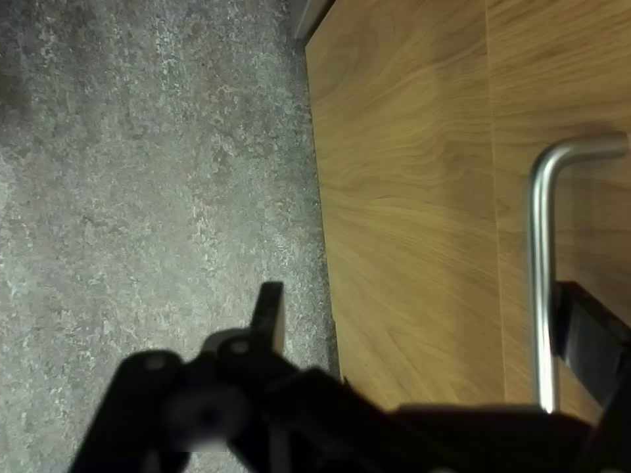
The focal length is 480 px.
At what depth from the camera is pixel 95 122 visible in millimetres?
799

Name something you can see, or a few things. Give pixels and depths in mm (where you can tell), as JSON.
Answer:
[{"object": "bar handle", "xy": [544, 249]}, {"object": "floor", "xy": [126, 196], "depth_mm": 826}]

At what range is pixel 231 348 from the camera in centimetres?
11.4

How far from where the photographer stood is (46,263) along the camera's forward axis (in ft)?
2.681

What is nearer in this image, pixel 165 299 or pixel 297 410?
pixel 297 410

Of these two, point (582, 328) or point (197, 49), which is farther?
point (197, 49)

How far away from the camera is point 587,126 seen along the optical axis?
187mm

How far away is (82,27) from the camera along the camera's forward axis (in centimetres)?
77.6

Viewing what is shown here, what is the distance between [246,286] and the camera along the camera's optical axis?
0.891 meters

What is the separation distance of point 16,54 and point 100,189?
0.791 ft

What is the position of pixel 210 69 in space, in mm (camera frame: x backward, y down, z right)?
(-822, -285, -179)

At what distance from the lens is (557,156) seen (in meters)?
0.168

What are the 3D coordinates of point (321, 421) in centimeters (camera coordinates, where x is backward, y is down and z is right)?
(-8.4, 3.2, 0.1)

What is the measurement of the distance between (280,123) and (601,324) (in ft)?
2.558

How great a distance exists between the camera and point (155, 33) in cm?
79.7

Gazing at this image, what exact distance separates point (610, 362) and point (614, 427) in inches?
1.98

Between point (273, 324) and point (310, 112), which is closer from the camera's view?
point (273, 324)

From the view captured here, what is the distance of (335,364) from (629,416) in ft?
2.935
